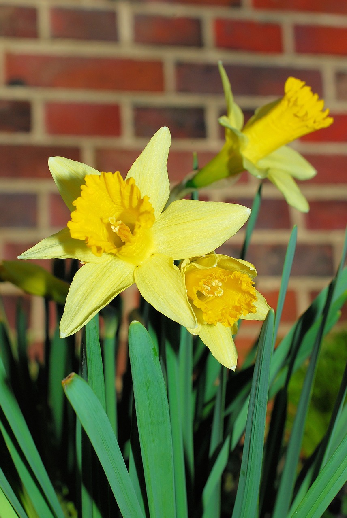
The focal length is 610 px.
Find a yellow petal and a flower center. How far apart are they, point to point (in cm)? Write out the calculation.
Yellow petal: pixel (196, 226), depth ~ 27.1 cm
Flower center: pixel (113, 217), depth ~ 30.1 cm
Difference in the image plane ~ 4.1 cm
Depth difference = 30.1 - 27.1 = 3.0 cm
Straight-line distance = sqrt(difference in the image plane**2 + depth difference**2) = sqrt(4.1**2 + 3.0**2) = 5.1 cm
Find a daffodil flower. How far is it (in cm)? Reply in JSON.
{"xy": [131, 234], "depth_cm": 28.3}
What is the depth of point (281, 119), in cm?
35.0
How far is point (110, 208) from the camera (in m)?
0.298
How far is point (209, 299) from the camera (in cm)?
28.0
